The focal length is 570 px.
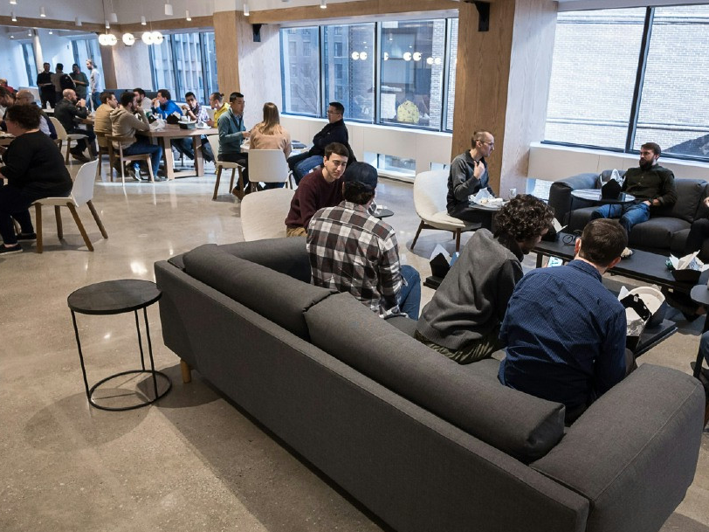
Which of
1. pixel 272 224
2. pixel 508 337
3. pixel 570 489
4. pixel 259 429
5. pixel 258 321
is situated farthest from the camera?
pixel 272 224

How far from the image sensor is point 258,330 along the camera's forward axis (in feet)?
7.71

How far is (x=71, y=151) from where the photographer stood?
33.8 ft

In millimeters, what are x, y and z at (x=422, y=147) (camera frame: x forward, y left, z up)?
(9019, -1128, 1886)

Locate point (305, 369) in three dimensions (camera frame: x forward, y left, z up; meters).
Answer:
(2.14, 0.17, -0.39)

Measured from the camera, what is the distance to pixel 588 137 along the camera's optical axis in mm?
7454

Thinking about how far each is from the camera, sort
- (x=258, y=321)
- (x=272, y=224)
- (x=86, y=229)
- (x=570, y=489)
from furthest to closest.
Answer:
(x=86, y=229)
(x=272, y=224)
(x=258, y=321)
(x=570, y=489)

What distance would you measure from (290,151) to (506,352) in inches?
240

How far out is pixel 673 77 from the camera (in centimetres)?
665

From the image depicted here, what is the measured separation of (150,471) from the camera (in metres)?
2.58

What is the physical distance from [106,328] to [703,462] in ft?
12.1

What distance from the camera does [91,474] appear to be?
2.58 metres

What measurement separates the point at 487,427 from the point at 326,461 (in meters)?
0.85

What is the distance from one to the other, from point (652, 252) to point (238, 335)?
14.2ft

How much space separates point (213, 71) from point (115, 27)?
112 inches

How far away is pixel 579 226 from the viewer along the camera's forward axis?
552 cm

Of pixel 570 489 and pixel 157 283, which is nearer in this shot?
pixel 570 489

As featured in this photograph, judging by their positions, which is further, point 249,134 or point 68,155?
point 68,155

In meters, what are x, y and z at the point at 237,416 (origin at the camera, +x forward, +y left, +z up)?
(2.98, 0.58, -0.78)

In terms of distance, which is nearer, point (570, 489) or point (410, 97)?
point (570, 489)

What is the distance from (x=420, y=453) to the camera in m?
1.72

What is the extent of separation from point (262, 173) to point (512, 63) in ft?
11.1

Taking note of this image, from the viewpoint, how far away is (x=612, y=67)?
721 centimetres
